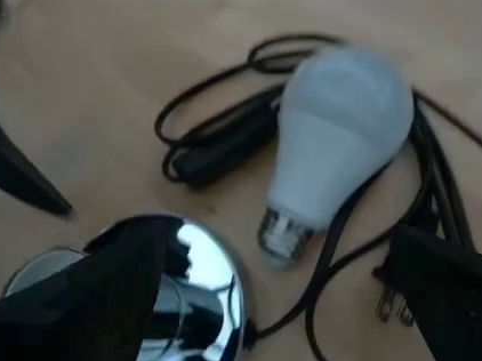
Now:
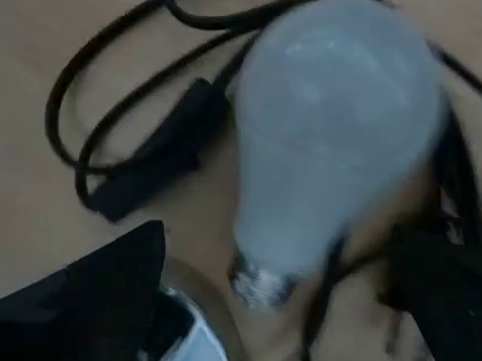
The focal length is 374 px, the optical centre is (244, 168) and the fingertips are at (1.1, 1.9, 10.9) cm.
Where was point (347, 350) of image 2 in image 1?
[342, 321]
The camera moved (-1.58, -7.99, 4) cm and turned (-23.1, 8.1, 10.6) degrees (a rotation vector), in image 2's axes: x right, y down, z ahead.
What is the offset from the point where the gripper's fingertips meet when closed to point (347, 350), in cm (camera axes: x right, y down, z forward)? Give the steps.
Match in image 1: (342, 321)
Lens distortion: small
Corrected for the turn = (342, 321) rotated by (23.1, -8.1, -10.6) degrees = (293, 147)
Parallax in y = 147 - 350 = -203 px
Pixels from centre = 147 - 168 = -21 px
Depth = (focal length * move down - pixels from centre * move ahead) / parallax = (374 * (-7.99) - (-21) * 4) / (-203) = (-2988.26 - (-84)) / (-203) = -2904.26 / (-203) = 14.3 cm
Right of the camera = (x - centre x) * depth / focal length = (347 - 244) * 14.3 / 374 = 3.9 cm
Down from the camera = (y - centre y) * depth / focal length = (350 - 168) * 14.3 / 374 = 7.0 cm
From the fingertips = (right, down, depth) - fingertips = (3.9, 7.0, 14.3) - (1.1, 1.9, 10.9) = (2.8, 5.1, 3.4) cm
Between the fingers? no
